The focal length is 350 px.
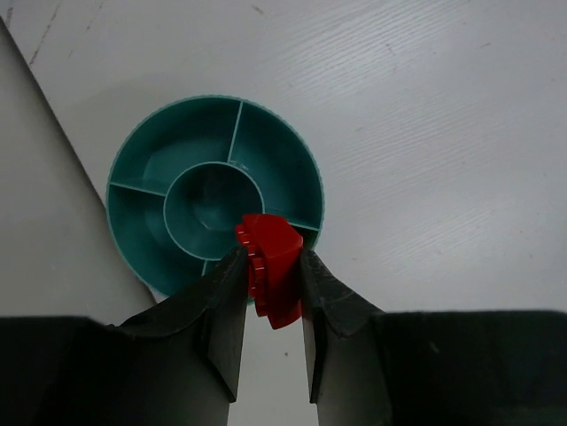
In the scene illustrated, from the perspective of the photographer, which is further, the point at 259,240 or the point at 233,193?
the point at 233,193

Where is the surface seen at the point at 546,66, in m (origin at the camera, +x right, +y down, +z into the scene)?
(0.262, -0.153, 0.346)

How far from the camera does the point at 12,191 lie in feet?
1.018

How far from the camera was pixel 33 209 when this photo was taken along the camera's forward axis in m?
0.315

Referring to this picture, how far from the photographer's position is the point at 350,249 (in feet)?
1.157

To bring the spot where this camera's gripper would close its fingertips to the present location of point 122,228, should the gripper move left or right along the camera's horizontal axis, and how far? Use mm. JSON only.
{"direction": "left", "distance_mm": 112}

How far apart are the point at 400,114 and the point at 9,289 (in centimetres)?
40.9

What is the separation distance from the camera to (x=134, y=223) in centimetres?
26.9

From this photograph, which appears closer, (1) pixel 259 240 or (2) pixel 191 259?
(1) pixel 259 240

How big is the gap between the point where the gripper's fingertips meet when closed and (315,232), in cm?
10.3

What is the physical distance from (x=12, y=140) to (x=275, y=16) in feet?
0.850

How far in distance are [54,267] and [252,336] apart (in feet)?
0.660

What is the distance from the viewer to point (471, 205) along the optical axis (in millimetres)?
360

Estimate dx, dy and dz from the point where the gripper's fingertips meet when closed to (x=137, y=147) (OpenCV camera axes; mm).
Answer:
(-103, -68, 104)

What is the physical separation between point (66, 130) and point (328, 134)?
239 mm

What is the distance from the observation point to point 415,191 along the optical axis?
35.1 cm

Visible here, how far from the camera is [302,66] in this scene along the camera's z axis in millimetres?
322

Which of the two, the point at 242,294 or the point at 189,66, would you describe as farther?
the point at 189,66

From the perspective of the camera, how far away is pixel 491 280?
0.375m

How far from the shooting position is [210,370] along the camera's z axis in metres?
0.078

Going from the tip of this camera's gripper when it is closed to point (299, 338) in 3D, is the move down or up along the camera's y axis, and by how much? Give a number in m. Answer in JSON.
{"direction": "down", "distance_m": 0.109}

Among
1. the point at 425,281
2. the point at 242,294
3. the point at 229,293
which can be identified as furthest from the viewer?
the point at 425,281

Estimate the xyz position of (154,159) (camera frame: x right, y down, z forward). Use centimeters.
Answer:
(-11.2, -5.0, 29.5)

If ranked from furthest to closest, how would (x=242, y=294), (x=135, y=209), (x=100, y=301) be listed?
(x=100, y=301)
(x=135, y=209)
(x=242, y=294)

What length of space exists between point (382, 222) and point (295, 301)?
0.752ft

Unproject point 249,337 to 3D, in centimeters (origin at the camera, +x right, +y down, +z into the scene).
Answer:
(-3.8, 12.3, 35.5)

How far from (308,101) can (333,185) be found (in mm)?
83
